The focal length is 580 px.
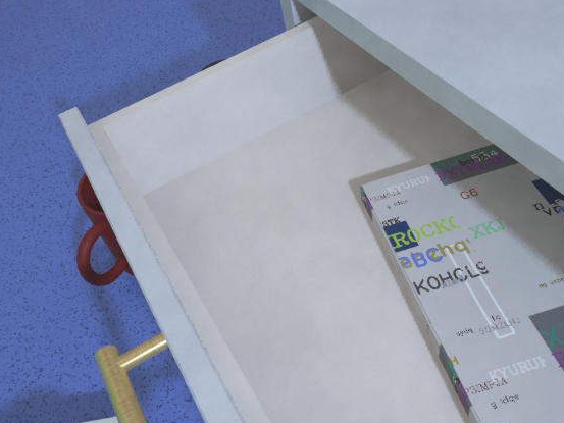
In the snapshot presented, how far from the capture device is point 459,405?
0.266 m

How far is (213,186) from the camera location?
38.9cm

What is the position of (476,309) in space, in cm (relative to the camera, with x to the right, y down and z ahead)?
(9.3, 4.7, 28.2)

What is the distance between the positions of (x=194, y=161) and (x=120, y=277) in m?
0.159

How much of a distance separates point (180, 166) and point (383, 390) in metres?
0.204

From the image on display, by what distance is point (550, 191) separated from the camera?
321mm

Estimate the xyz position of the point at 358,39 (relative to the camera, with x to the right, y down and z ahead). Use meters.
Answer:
(0.042, -0.095, 0.325)

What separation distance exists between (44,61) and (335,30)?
1.718 feet

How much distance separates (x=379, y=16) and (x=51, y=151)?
0.448 metres

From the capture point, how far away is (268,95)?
1.300 feet

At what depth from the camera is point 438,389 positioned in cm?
27.2

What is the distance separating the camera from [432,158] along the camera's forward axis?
37.0 centimetres

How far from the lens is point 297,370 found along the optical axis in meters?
0.290

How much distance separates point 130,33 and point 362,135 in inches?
19.65

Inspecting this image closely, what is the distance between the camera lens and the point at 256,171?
390 mm

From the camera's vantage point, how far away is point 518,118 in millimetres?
246

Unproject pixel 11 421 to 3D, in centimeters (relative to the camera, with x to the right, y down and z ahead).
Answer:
(-20.2, 15.7, 42.8)
